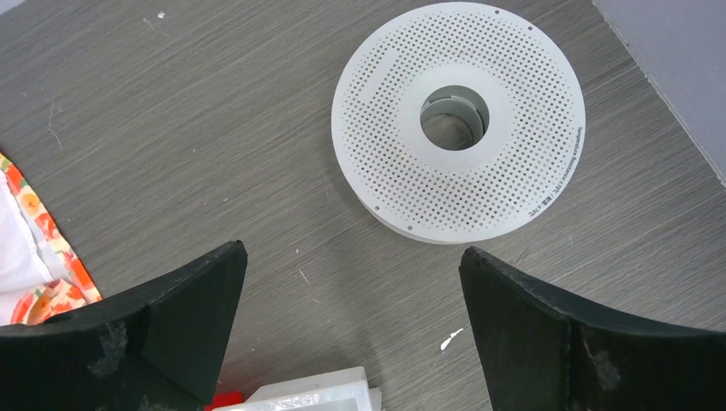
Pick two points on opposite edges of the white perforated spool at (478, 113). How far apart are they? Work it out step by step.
Physical size: about 19.7 cm
Opposite edges: (341, 168), (574, 75)
Size in pixels = sqrt((574 - 341)^2 + (168 - 75)^2) = 251 px
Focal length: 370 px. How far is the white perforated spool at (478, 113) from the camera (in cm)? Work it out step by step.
Distance = focal length * physical size / size in pixels = 370 * 19.7 / 251 = 29.0 cm
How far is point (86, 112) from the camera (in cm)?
40.3
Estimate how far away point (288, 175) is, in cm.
37.2
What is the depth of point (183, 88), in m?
0.40
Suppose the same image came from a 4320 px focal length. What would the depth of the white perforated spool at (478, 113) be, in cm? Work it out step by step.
Distance = focal length * physical size / size in pixels = 4320 * 19.7 / 251 = 339.1 cm
